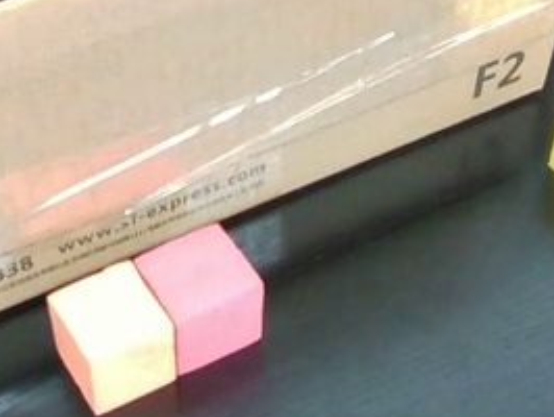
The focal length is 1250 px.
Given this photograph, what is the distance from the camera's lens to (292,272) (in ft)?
1.733

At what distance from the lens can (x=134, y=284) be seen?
18.64 inches

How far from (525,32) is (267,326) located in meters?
0.174

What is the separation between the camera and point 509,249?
0.540 metres

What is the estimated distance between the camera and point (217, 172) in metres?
0.510

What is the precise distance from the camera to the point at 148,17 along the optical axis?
0.430m

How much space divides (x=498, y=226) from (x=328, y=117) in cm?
8.9

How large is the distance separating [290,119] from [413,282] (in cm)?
8.4

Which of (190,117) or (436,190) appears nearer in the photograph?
(190,117)

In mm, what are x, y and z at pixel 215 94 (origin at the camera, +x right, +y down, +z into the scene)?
(-23, -43, 476)

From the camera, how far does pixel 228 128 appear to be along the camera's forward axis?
49.4 cm

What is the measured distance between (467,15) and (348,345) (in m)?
0.145

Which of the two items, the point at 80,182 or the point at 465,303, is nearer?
the point at 80,182

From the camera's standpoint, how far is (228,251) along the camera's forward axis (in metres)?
0.487

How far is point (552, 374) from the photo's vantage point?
1.626ft

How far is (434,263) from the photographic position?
53.3cm

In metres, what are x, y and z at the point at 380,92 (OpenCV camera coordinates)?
(0.043, -0.048, 0.536)

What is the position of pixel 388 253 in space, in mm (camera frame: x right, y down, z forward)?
(47, 19, 537)

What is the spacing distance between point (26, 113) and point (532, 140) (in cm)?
25.5

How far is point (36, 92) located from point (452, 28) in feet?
0.626
